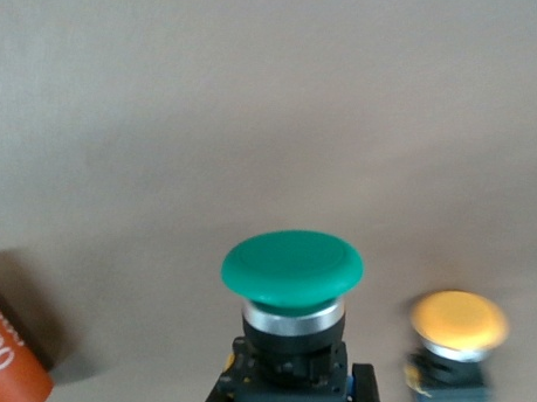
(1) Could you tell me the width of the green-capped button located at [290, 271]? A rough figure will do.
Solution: 4 cm
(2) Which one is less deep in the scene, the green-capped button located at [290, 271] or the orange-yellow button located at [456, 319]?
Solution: The green-capped button
